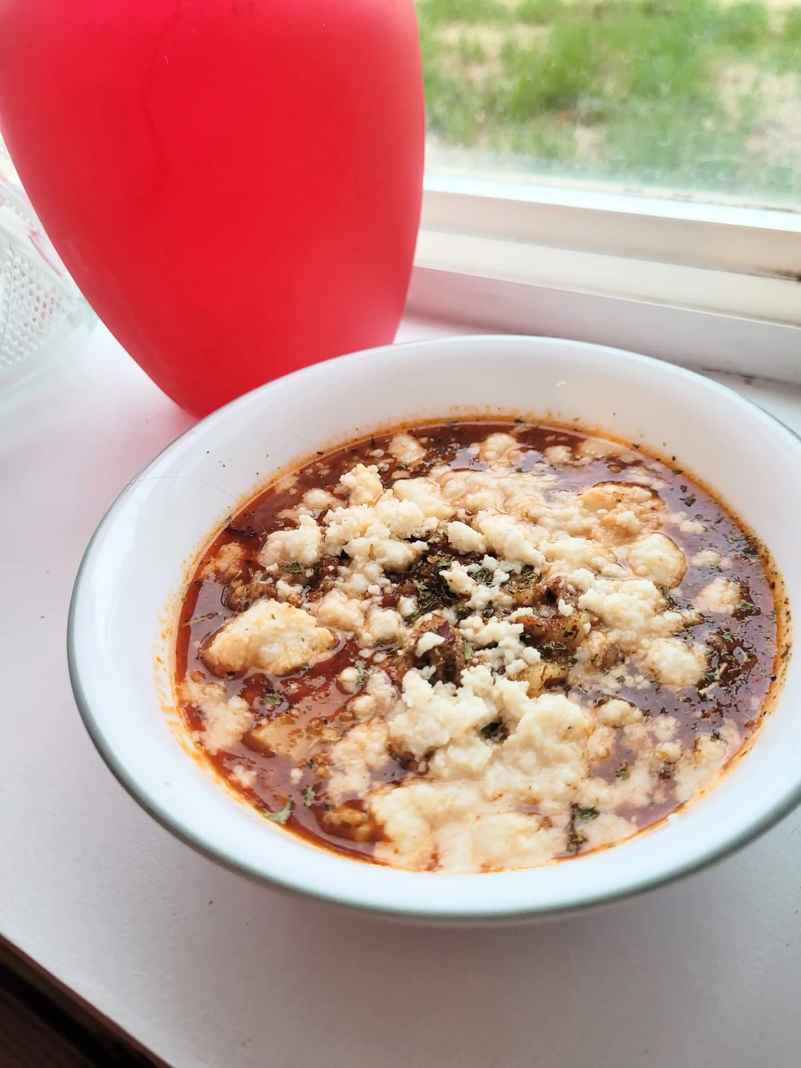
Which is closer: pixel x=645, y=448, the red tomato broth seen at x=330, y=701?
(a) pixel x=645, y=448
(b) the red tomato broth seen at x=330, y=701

b

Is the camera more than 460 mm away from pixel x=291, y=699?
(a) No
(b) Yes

a

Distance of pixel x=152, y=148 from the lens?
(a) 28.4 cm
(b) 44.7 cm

a

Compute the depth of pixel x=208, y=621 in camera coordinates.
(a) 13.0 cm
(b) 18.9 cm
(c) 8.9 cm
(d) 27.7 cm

d

